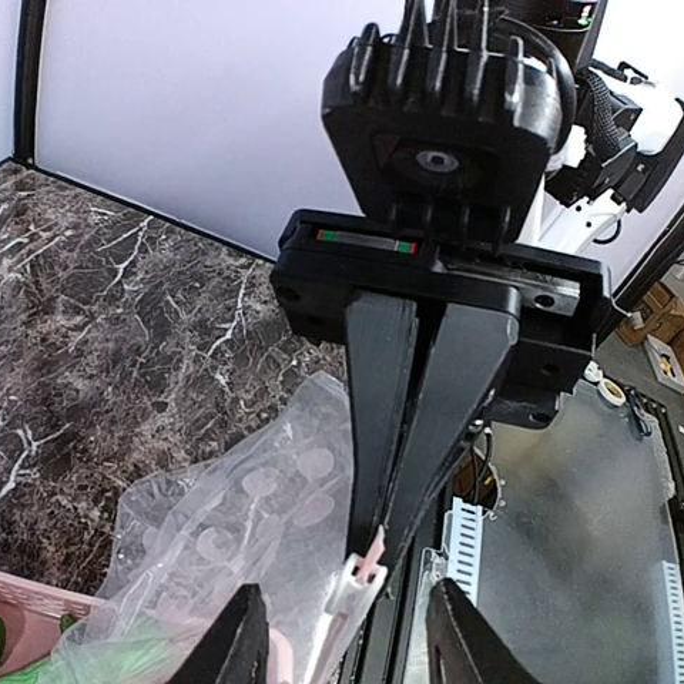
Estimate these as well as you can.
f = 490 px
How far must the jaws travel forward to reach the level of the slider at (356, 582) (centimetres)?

1.5 cm

